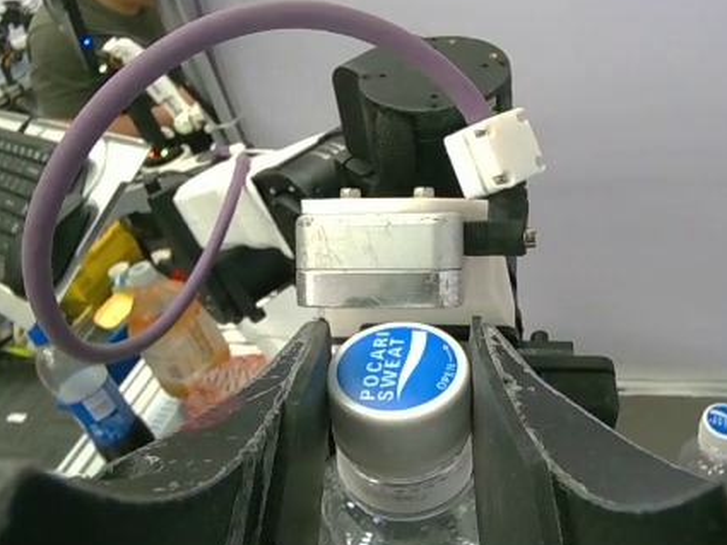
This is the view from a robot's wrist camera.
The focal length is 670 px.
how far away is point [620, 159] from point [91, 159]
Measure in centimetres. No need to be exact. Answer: Best guess: 53 cm.
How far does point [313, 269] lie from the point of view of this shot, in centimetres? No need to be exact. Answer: Maybe 16 cm.
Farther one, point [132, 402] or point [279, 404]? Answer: Point [132, 402] is further.
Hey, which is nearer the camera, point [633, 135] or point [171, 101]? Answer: Point [633, 135], I think.
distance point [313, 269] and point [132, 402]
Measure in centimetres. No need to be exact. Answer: Roughly 90 cm.
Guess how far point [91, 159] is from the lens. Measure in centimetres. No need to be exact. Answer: Looks like 68 cm.
